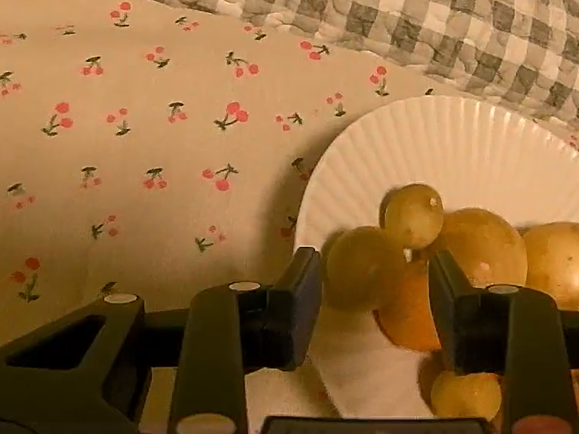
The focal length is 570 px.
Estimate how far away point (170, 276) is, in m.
0.219
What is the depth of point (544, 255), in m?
0.256
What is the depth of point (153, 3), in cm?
30.1
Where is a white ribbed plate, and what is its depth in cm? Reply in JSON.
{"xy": [483, 156], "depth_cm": 29.5}
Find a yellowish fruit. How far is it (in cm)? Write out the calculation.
Location: (488, 249)
Opposite edges: (444, 219), (525, 280)
Size in pixels = sqrt((525 - 444)^2 + (280 - 219)^2) = 101 px
Real size ≈ 4.5 cm
Distance = focal length * real size / size in pixels = 570 * 4.5 / 101 = 25.4 cm
